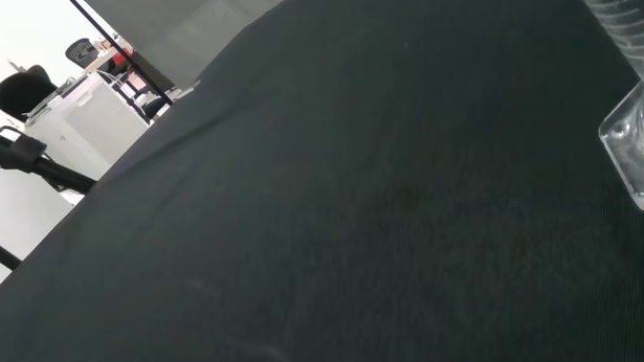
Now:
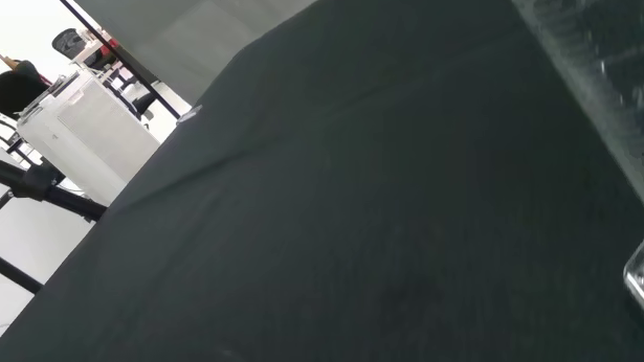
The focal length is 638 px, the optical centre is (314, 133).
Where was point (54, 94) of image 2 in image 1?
[63, 95]
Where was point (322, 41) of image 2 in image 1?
[323, 4]
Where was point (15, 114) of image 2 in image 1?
[23, 115]
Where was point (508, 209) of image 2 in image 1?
[516, 107]
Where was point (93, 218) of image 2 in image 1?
[82, 191]
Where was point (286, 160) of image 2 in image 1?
[279, 109]
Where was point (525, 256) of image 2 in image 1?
[534, 146]
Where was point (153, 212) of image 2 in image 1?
[142, 177]
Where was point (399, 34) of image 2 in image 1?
out of view
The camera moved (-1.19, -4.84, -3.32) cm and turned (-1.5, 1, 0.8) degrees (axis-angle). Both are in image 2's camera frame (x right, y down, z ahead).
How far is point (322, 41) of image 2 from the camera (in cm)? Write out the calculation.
Same point in image 1: (323, 4)
Lens distortion: small
With the camera's turn undone = (323, 4) rotated by (1.5, -1, -0.8) degrees = (310, -14)
Parallax in y = -14 - 41 = -55 px
Pixels from centre = -14 - 133 = -147 px
Depth = (focal length · move down - pixels from centre · move ahead) / parallax = (638 · (-4.84) - (-147) · (-3.32)) / (-55) = (-3087.92 - 488.04) / (-55) = -3575.96 / (-55) = 65.0 cm
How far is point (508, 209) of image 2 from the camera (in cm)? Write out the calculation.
Same point in image 1: (516, 107)
Lens distortion: small
With the camera's turn undone = (516, 107) rotated by (1.5, -1, -0.8) degrees = (504, 88)
Parallax in y = 88 - 209 = -121 px
Pixels from centre = 88 - 133 = -45 px
Depth = (focal length · move down - pixels from centre · move ahead) / parallax = (638 · (-4.84) - (-45) · (-3.32)) / (-121) = (-3087.92 - 149.4) / (-121) = -3237.32 / (-121) = 26.8 cm
